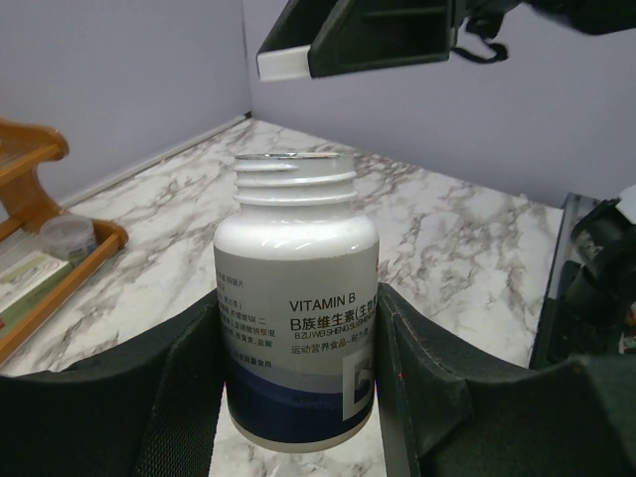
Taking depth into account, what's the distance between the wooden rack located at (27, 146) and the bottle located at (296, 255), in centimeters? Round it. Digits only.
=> 52
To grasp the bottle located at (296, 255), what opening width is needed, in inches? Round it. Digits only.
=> 2
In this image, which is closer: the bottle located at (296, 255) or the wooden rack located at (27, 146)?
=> bottle
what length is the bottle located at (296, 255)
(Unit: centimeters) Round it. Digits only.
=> 8
